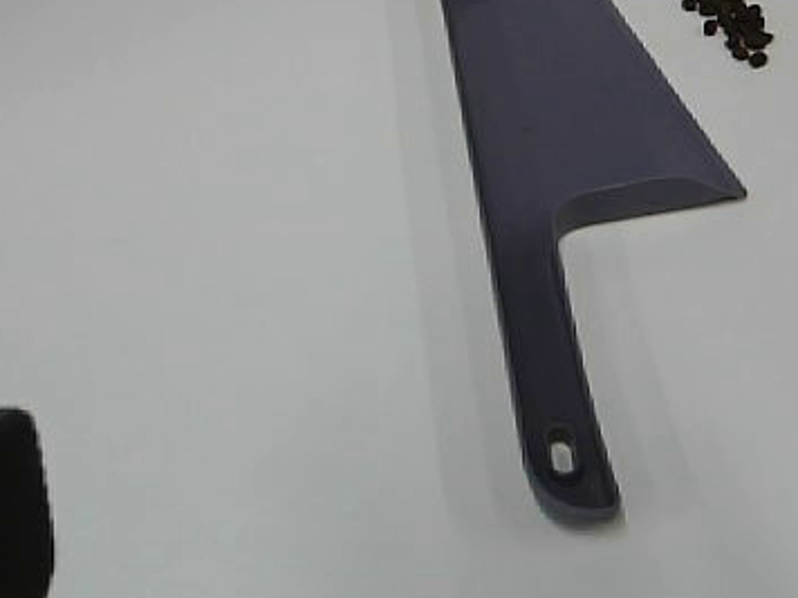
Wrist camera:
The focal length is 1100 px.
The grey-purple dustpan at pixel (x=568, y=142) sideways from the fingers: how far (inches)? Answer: 1.8 in right
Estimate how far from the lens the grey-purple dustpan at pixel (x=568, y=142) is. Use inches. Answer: roughly 20.5 in
